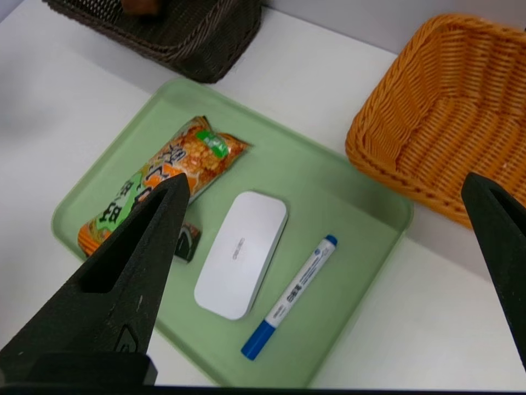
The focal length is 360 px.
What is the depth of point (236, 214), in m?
0.381
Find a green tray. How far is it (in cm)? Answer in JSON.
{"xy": [343, 204], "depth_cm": 39.4}
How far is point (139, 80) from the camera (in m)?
0.529
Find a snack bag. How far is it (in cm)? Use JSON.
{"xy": [201, 151], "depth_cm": 39.3}
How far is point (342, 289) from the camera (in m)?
0.359
